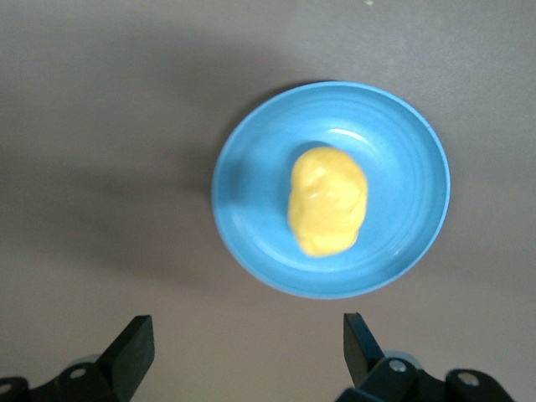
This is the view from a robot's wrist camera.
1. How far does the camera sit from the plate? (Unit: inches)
Maybe 10.5 in.
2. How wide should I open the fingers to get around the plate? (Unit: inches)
8.0 in wide.
